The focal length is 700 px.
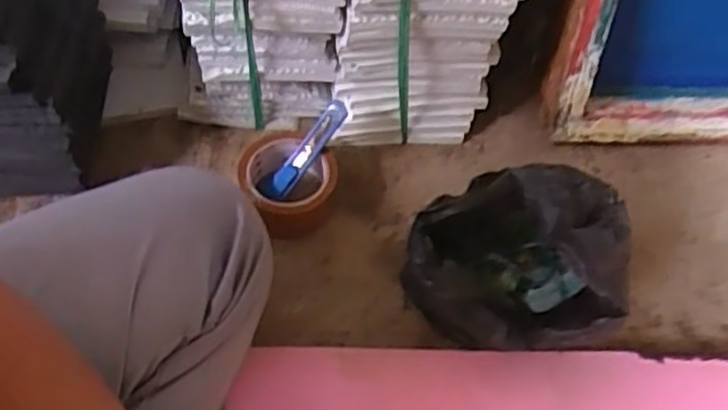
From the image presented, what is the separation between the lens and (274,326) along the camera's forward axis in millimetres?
652

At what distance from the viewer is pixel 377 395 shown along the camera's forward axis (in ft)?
2.02

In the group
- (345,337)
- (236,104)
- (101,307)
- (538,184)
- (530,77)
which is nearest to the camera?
(101,307)

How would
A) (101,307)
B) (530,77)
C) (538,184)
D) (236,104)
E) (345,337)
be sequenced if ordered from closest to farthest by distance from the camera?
1. (101,307)
2. (538,184)
3. (345,337)
4. (236,104)
5. (530,77)

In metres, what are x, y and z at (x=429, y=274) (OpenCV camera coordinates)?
(0.054, 0.057, 0.582)

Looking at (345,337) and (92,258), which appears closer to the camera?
(92,258)

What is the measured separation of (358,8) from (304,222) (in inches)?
8.70

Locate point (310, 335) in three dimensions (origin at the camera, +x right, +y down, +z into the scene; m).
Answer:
(-0.050, 0.122, 0.654)

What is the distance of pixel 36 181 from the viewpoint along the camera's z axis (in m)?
0.66

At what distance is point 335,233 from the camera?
0.72 metres

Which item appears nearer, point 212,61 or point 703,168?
point 212,61

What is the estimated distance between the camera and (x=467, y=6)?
0.65 meters

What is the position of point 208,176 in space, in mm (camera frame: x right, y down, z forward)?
(-122, -22, 551)

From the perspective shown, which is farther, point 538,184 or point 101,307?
point 538,184

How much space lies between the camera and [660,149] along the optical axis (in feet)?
2.58

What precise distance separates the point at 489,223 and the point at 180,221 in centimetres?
28.4

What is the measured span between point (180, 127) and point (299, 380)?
1.049 ft

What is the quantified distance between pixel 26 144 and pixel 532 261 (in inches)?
18.49

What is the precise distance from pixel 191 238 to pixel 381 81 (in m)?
0.30

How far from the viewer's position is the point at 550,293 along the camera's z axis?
616 mm

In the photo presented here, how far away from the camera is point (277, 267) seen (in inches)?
27.13

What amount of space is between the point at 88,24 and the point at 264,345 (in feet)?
1.11

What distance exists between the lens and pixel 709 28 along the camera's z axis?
75.4 cm
